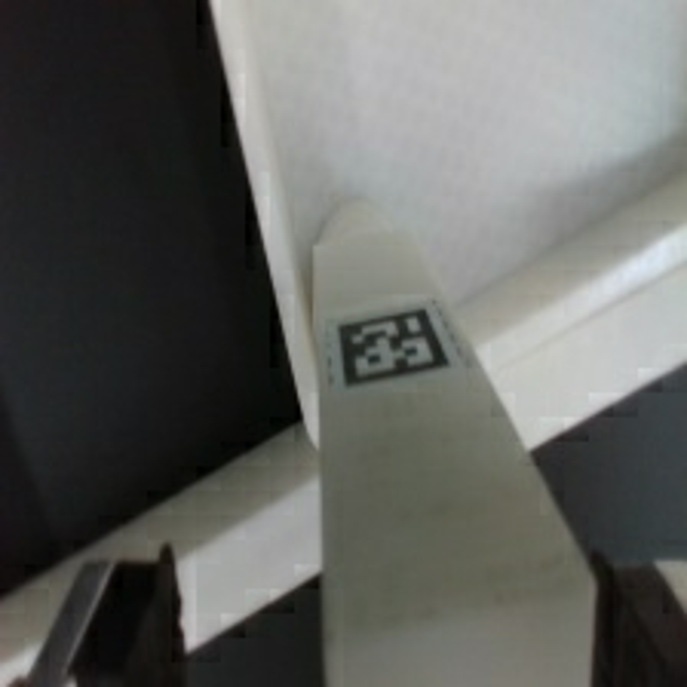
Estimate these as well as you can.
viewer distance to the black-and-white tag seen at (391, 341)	0.101 meters
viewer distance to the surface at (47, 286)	0.172 meters
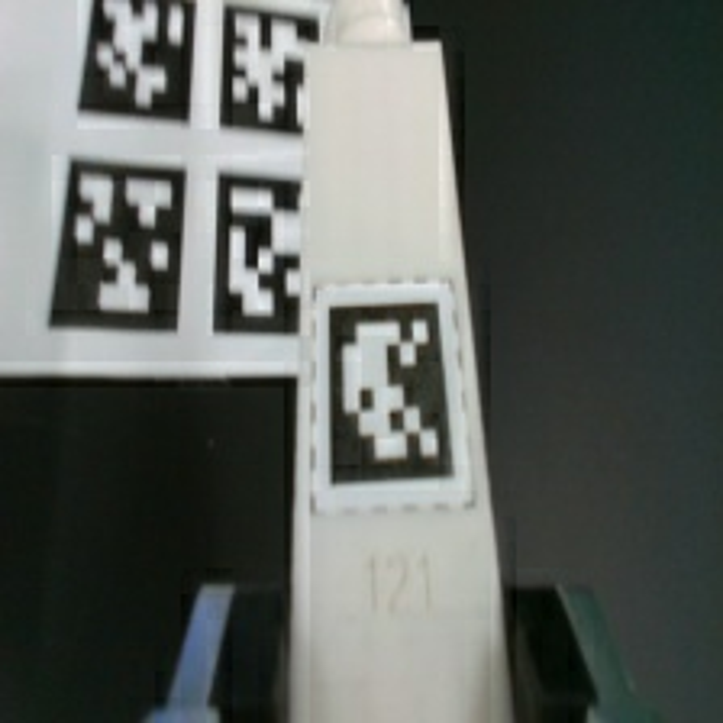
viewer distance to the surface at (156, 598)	0.179 meters
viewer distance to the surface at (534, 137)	0.278 meters
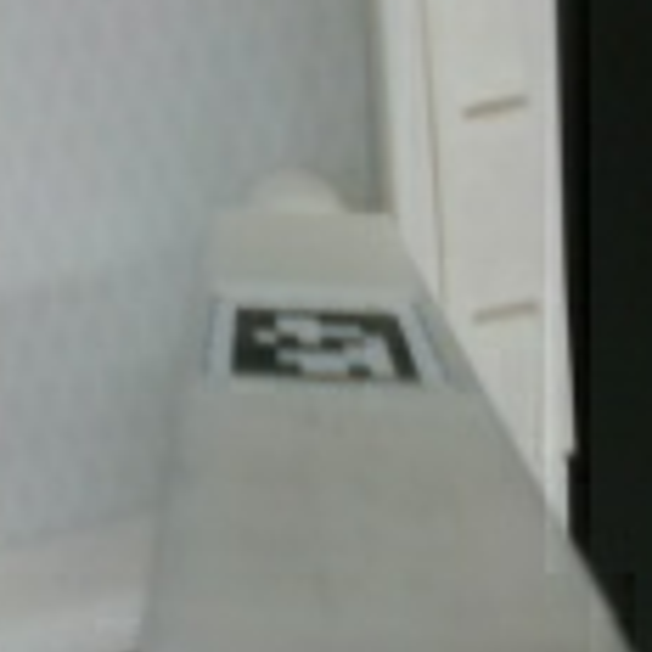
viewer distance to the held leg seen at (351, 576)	0.066 meters
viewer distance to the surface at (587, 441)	0.190 meters
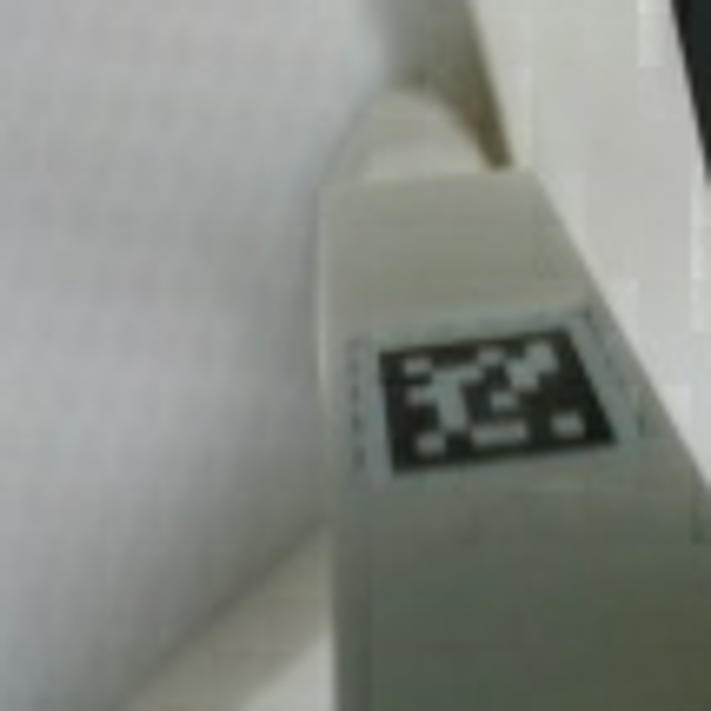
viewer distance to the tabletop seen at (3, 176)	0.181 meters
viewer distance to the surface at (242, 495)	0.192 meters
